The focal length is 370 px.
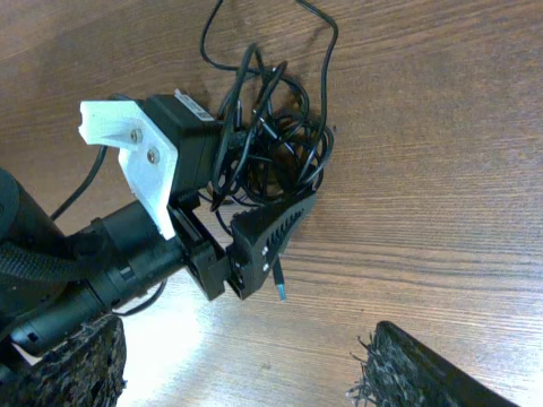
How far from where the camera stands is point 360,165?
287mm

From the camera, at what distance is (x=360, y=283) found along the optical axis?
0.303 metres

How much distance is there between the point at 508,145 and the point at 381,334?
0.694ft

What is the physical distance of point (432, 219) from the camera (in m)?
0.272

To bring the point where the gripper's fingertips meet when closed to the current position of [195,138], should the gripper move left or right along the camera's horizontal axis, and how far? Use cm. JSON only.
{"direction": "left", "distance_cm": 3.4}

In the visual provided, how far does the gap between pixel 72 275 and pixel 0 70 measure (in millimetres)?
426

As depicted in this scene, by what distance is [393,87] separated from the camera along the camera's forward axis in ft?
0.876

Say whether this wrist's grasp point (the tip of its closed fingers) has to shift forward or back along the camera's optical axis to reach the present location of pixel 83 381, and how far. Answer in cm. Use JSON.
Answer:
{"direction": "back", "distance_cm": 2.5}

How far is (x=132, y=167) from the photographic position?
0.201 metres

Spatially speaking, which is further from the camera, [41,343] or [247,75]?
[247,75]

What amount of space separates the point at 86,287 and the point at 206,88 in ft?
0.671

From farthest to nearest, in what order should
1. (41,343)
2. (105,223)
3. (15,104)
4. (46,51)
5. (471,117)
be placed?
1. (15,104)
2. (46,51)
3. (471,117)
4. (105,223)
5. (41,343)

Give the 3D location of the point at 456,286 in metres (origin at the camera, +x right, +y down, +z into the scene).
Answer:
(0.134, 0.060, 0.274)

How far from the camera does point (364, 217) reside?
292 mm

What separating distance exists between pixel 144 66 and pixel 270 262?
0.240 meters

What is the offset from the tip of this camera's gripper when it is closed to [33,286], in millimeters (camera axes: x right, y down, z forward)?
(-105, 4, 68)

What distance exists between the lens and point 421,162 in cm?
26.8

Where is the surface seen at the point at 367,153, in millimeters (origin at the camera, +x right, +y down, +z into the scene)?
(72, -38, 283)

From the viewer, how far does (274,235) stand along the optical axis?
239mm

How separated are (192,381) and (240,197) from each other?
226 millimetres

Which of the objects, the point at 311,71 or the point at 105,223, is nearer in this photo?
the point at 105,223

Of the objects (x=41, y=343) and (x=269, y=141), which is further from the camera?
(x=269, y=141)

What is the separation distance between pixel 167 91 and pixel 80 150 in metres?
0.148

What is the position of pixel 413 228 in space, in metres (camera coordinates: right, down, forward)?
(0.105, 0.019, 0.279)

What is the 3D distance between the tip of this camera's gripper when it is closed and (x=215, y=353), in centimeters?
32.0

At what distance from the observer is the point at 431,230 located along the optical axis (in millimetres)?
274

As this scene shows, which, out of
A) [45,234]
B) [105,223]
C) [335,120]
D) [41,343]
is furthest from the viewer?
[335,120]
